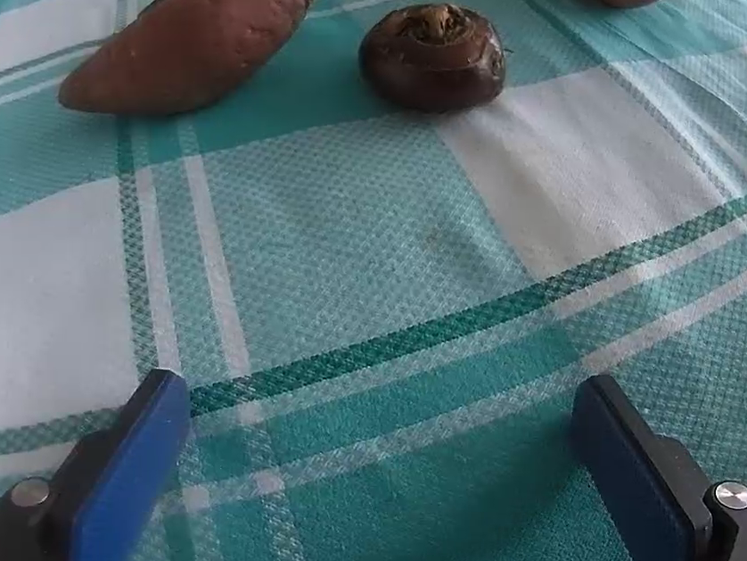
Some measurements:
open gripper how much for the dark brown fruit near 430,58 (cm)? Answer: Roughly 4.7 centimeters.
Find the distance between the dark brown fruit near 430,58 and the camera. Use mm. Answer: Roughly 164 millimeters.
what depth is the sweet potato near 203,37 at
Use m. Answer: Roughly 0.159 meters.
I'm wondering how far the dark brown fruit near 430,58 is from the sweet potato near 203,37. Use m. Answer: Roughly 0.071 meters.
